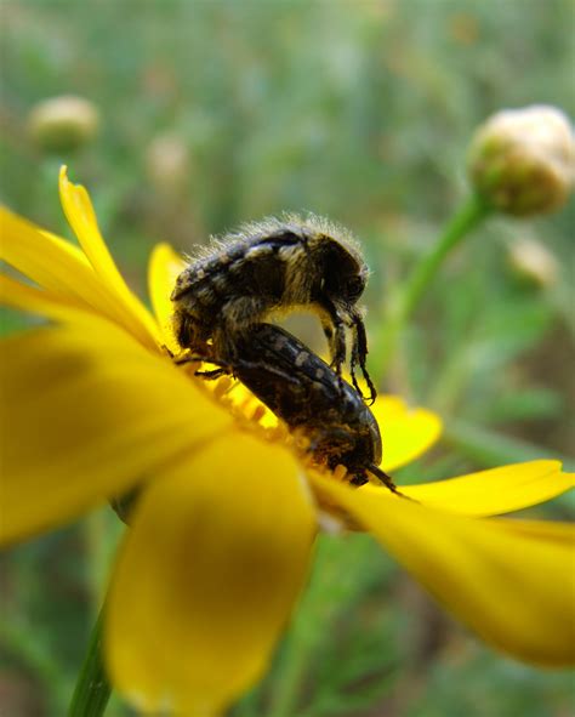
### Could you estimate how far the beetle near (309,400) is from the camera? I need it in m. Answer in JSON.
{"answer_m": 0.075}

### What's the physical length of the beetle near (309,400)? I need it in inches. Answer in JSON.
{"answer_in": 0.5}

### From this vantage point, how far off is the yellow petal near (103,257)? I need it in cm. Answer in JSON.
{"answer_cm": 7.8}

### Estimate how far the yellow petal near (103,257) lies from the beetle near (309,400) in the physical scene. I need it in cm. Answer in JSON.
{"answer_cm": 1.4}

